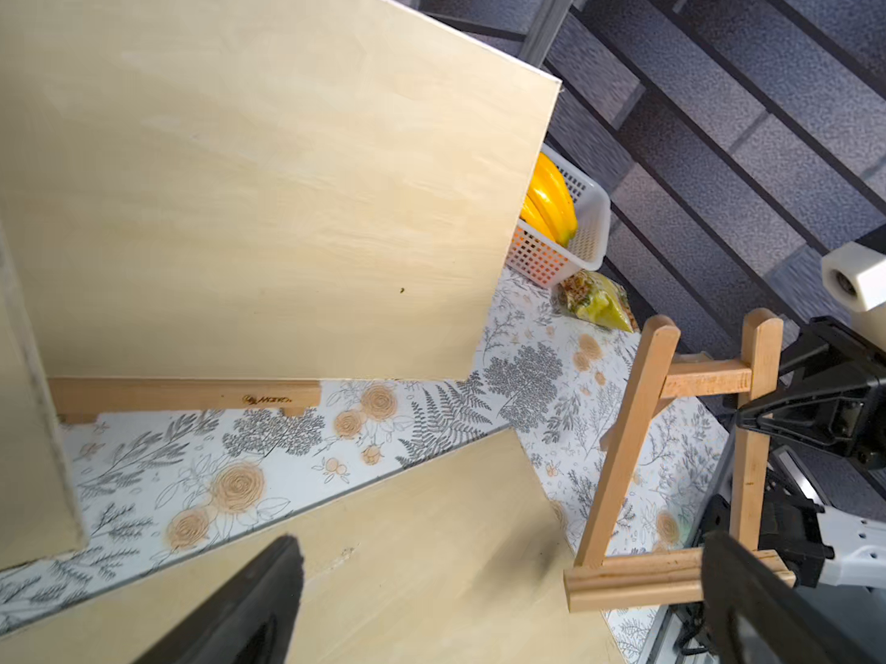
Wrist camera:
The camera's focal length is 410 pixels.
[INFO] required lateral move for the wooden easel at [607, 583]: Right
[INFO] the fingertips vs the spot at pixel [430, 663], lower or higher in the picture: Higher
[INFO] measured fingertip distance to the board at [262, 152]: 29.4 cm
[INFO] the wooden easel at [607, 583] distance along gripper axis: 14.8 cm
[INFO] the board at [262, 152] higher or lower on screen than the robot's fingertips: Higher
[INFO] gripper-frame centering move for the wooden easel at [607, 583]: Right by 9.1 cm, then down by 24.8 cm
